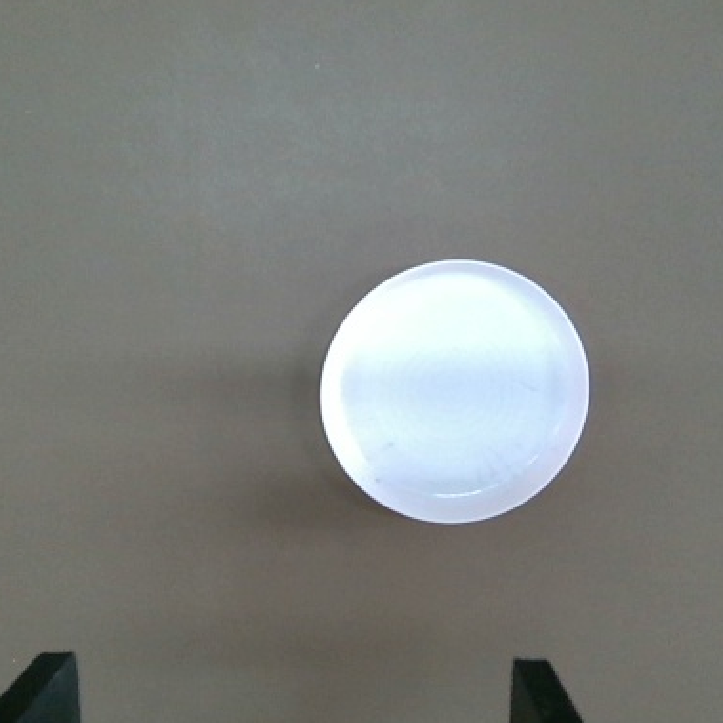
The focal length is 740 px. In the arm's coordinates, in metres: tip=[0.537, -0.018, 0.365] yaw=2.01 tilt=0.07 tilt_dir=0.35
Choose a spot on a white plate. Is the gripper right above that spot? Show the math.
White plate: pixel (453, 384)
Spot straight below the gripper: (332, 396)
Error right in the image ≈ 0.086 m
Error up in the image ≈ 0.006 m
Image right, in the arm's axes = (cos(yaw), sin(yaw)) = (cos(2.01), sin(2.01)) = (-0.425, 0.905)
Image up, in the arm's axes = (-sin(yaw), cos(yaw)) = (-0.905, -0.425)
Move = error right × image right + error up × image up = 0.086 × (-0.425, 0.905) + 0.006 × (-0.905, -0.425) = (-0.042, 0.075) m
Goal = tip + move = (0.537, -0.018) + (-0.042, 0.075) = (0.495, 0.057) m
Length of the move = √((-0.042)² + 0.075²) = 0.086 m
Lined up (within 0.02 m)? 0.086 ≥ 0.02, so no
